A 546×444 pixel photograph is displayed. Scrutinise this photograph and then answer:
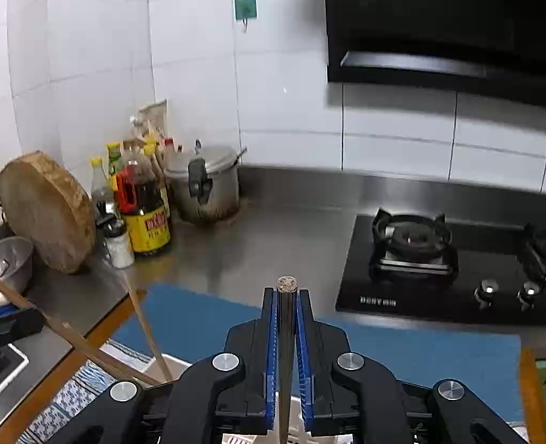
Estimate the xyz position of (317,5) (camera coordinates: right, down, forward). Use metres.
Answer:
(0.122, -0.605, 0.768)

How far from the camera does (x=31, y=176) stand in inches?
23.78

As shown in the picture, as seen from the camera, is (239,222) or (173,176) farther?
(239,222)

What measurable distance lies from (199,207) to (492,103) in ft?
2.92

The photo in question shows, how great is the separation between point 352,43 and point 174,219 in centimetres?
72.1

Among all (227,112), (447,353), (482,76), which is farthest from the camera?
(227,112)

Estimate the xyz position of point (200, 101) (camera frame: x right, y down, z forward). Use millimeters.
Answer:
(-242, -396, 1015)

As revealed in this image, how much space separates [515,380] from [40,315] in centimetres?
56.9

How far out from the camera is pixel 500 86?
2.123 ft

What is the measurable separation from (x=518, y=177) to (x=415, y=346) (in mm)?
698

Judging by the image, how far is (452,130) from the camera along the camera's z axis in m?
0.80

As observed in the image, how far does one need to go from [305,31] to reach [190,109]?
46.1 centimetres

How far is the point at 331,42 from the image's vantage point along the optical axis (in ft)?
2.48

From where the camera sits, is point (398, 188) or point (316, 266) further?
point (398, 188)

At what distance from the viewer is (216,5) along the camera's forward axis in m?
0.85

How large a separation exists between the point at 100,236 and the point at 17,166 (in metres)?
0.32

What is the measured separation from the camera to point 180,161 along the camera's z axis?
91.2 centimetres

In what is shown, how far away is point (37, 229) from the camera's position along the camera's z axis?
26.91 inches

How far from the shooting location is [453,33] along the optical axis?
62.5 cm

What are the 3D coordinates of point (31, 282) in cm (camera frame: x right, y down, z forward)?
(-64.0, 16.1, 68.5)

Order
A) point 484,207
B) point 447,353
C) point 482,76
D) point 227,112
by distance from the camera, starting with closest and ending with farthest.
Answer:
point 447,353 < point 482,76 < point 484,207 < point 227,112

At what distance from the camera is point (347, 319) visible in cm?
57.3
